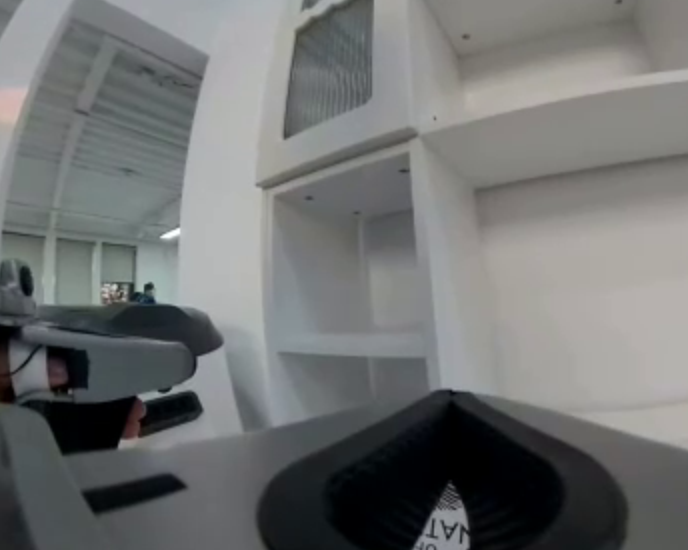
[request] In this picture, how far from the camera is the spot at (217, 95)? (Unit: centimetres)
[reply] Roughly 135.7 cm
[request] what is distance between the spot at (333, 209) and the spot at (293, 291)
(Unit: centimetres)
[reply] Roughly 17.3 cm
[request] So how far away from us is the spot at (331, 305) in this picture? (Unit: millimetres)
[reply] Roughly 592 mm
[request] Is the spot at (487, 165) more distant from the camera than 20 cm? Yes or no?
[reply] Yes
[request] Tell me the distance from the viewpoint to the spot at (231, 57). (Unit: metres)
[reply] Roughly 1.335 m
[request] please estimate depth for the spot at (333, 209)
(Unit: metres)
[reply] Roughly 0.588 m
